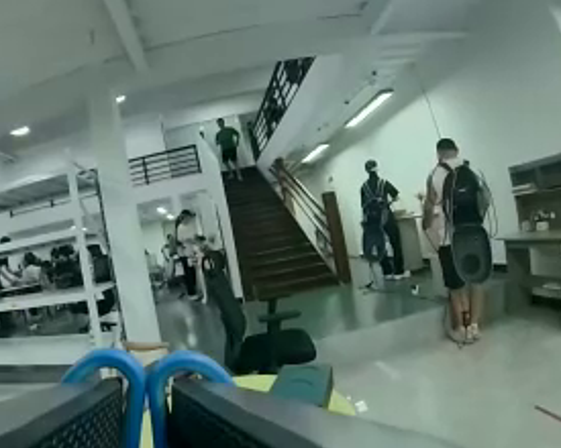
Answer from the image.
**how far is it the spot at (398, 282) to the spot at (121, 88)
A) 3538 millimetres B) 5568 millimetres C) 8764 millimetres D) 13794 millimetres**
A

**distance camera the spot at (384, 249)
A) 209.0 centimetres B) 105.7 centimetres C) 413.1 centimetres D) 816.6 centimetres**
C

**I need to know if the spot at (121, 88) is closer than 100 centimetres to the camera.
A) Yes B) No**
B

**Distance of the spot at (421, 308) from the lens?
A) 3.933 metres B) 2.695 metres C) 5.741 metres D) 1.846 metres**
B

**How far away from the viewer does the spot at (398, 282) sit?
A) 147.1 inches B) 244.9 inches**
A

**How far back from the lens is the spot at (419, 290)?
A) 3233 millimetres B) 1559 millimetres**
A

